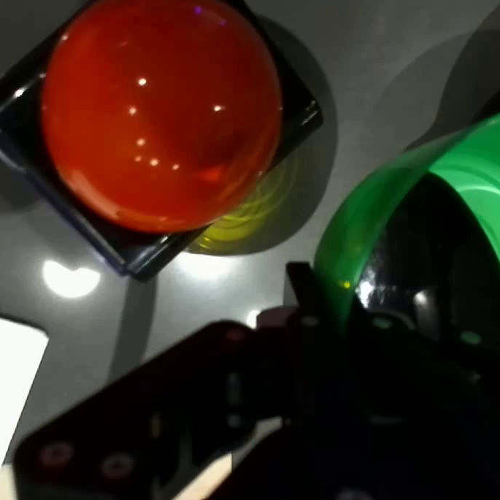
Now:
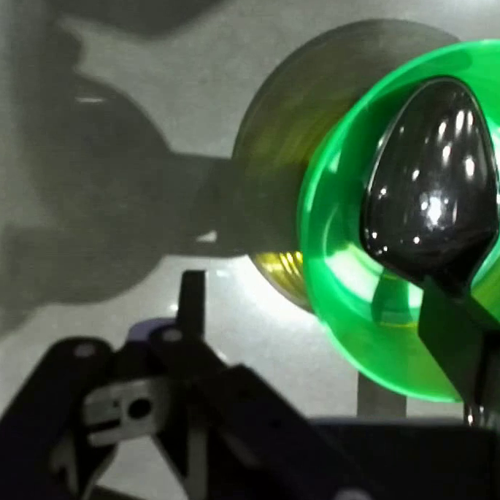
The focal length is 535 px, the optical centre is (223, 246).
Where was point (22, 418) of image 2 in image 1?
on the gripper
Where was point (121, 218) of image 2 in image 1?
out of view
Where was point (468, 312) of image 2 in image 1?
on the gripper
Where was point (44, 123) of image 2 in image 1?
out of view
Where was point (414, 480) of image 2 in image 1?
on the gripper
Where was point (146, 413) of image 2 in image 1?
on the gripper
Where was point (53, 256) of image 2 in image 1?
out of view
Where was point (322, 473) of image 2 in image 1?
on the gripper
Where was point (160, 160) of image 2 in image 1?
out of view
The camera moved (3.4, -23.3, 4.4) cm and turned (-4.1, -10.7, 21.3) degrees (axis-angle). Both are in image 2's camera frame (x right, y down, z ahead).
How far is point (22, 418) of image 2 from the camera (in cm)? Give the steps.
In image 1: it moves with the camera, so can't triangulate
Depth ~ 9.2 cm
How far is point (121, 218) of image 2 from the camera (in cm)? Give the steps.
In image 1: out of view, so can't triangulate
Depth ~ 20.5 cm
